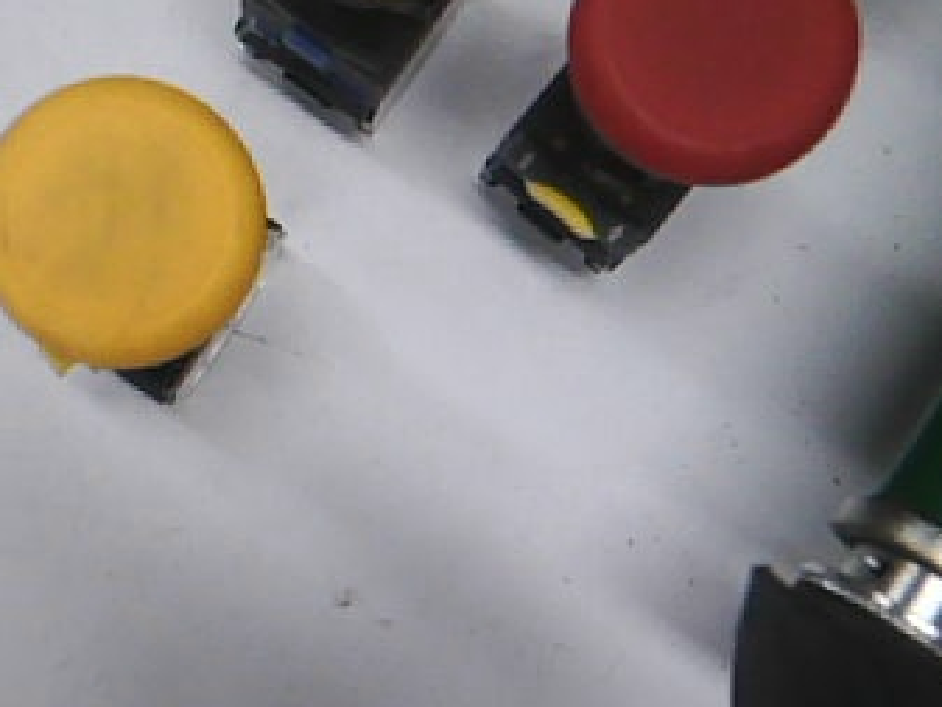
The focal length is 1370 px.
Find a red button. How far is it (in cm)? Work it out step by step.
Pixel: (714, 29)
Edge pixels: (571, 41), (859, 41)
Size in pixels = 859 - 571 = 288 px
Physical size: about 3.8 cm
Distance from the camera = focal length * physical size / size in pixels = 1370 * 3.8 / 288 = 18.1 cm
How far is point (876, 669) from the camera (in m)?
0.099
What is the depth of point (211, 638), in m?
0.251
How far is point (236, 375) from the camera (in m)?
0.254
